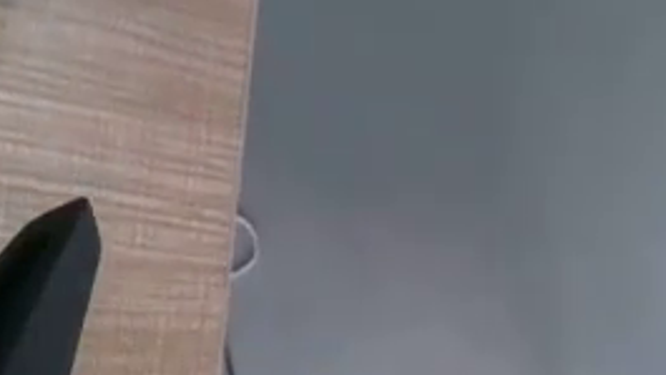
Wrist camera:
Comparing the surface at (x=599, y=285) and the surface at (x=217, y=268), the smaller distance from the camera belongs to the surface at (x=217, y=268).
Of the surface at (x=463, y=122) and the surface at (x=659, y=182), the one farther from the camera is the surface at (x=659, y=182).
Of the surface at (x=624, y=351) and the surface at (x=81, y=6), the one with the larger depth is the surface at (x=624, y=351).
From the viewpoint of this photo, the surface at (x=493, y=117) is 1.36m away.
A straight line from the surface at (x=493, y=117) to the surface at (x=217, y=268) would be 1.13m long.
